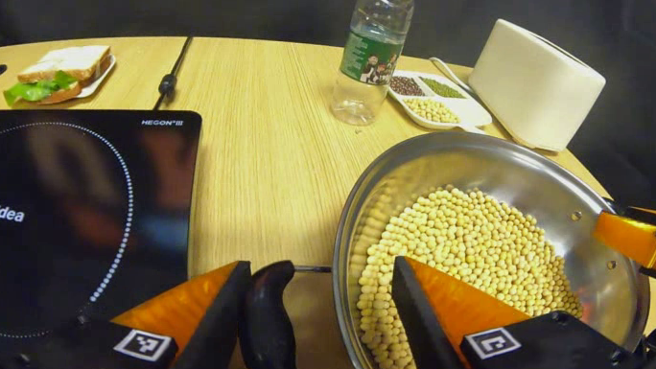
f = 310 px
The point at column 125, row 16 sits deeper in the scene than the point at column 542, row 191, by 199 millimetres.
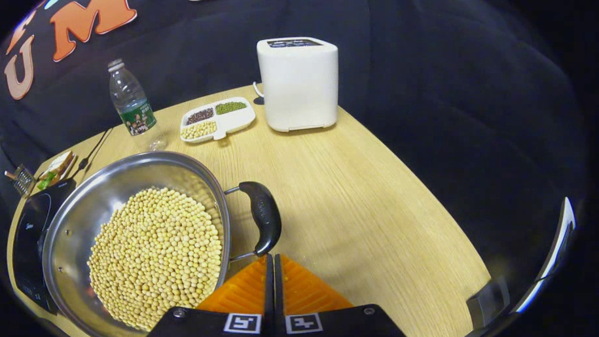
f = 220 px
The point at column 312, row 142 sits deeper in the scene than the point at column 308, row 262, by 155 millimetres.
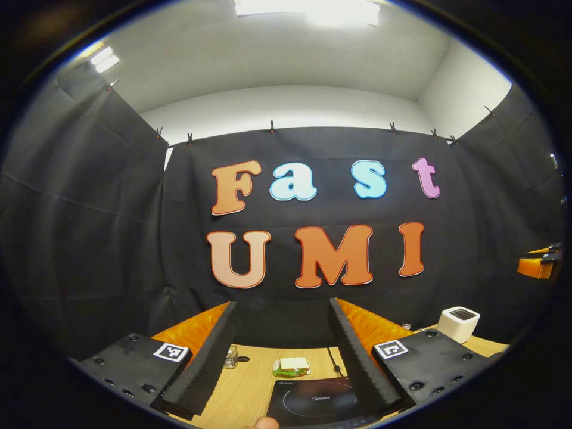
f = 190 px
The point at column 186, row 84 sits deeper in the scene than the point at column 249, row 212, by 776 millimetres.
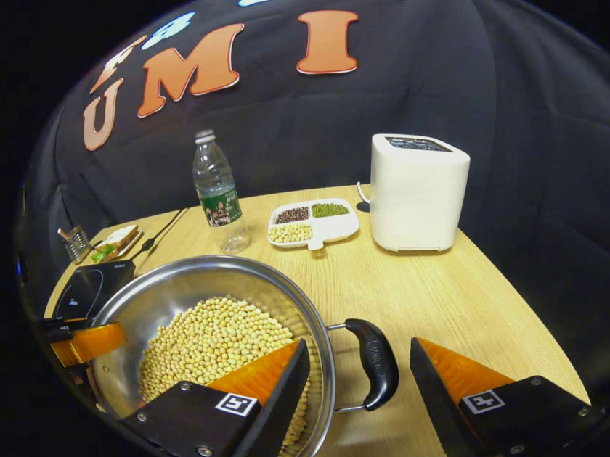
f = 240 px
The point at column 393, row 125 sits deeper in the scene than the point at column 370, row 276, by 319 millimetres.
